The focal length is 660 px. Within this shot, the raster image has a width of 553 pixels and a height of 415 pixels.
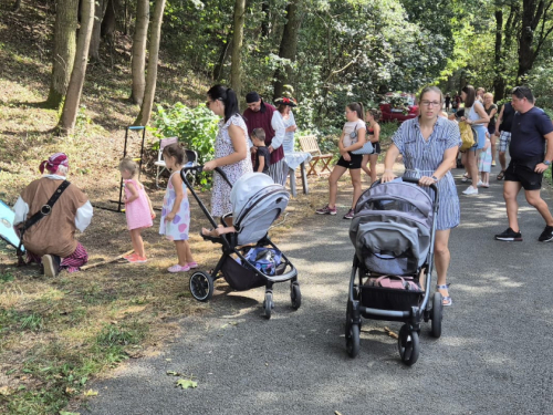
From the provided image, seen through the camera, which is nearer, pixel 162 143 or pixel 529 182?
pixel 162 143

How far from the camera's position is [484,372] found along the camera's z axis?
4833 millimetres

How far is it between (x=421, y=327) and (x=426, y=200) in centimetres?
120

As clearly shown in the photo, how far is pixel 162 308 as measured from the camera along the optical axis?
5.98 meters

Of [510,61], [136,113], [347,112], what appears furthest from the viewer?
[510,61]

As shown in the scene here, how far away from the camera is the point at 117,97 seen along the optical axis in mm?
18062

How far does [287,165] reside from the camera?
423 inches

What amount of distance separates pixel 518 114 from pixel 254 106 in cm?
337

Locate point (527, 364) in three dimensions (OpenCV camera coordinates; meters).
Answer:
(1.82, 1.14, 4.98)

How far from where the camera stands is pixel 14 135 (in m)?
12.4

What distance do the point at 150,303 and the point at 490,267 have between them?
3.88m

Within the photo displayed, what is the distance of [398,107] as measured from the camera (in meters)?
22.6

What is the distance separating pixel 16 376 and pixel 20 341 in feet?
2.09

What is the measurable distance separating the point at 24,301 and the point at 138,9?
31.0 feet

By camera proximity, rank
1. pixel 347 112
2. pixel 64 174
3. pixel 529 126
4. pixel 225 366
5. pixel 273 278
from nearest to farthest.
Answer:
pixel 225 366
pixel 273 278
pixel 64 174
pixel 529 126
pixel 347 112

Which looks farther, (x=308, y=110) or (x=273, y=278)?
(x=308, y=110)

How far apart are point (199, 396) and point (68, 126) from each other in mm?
10075

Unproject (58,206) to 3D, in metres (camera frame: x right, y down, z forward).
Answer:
(-2.33, -0.01, 6.91)

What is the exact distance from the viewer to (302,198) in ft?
40.0

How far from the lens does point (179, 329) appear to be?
5490 mm

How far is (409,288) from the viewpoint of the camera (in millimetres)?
4963

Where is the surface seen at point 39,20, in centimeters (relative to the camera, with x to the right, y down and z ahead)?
(-802, -632, 2186)
